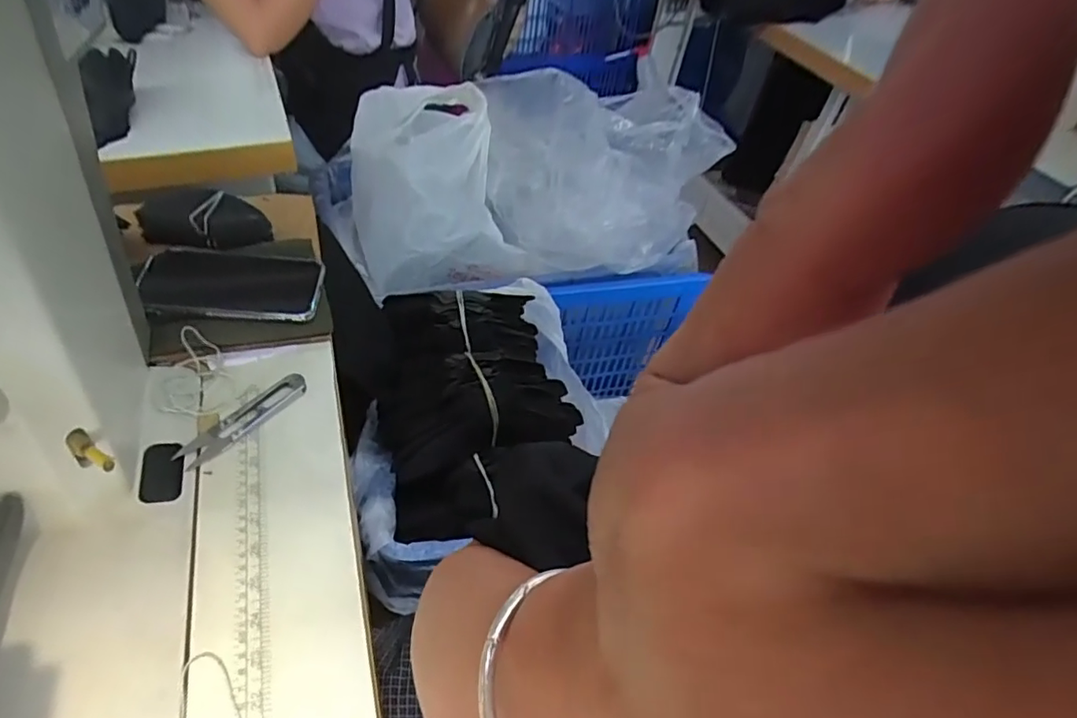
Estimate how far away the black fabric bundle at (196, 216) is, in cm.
57.8
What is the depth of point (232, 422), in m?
0.45
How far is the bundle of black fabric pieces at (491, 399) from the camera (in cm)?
67.1
